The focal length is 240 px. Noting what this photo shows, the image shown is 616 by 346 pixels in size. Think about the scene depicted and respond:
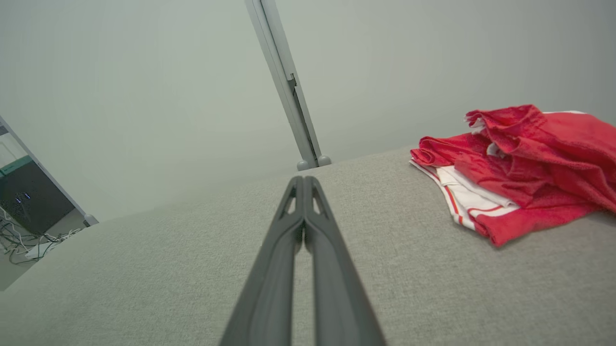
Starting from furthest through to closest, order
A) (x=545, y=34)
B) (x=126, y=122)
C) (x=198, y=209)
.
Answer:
(x=126, y=122) → (x=545, y=34) → (x=198, y=209)

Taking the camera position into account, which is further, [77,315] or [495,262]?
[77,315]

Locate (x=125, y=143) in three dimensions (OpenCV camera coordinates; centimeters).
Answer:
(-60.3, -8.8, 77.0)

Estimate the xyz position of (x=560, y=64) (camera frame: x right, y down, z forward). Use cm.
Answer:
(61.6, -25.5, 53.7)

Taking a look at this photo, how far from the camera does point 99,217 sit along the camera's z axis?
0.968m

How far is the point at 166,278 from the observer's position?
0.952ft

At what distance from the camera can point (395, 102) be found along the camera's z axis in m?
0.630

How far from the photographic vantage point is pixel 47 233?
1.479 meters

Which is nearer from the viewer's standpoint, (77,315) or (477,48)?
(77,315)

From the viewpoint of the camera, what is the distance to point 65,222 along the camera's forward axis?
1.527 meters

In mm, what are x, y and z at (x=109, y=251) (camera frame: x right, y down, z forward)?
(-343, 143, 398)

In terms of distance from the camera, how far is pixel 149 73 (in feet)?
2.122

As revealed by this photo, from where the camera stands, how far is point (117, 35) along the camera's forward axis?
0.603 m

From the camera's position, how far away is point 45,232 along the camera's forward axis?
4.886ft

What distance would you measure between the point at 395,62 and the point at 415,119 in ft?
0.540

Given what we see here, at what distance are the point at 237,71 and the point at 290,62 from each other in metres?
0.145

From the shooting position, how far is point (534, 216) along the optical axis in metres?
0.204

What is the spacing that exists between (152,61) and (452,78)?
0.791m

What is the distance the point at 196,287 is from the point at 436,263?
0.253 metres

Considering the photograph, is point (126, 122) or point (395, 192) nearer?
point (395, 192)

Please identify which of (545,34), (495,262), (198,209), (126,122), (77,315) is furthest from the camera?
(126,122)

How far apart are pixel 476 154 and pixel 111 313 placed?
18.51 inches

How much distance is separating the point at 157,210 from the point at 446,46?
762 mm
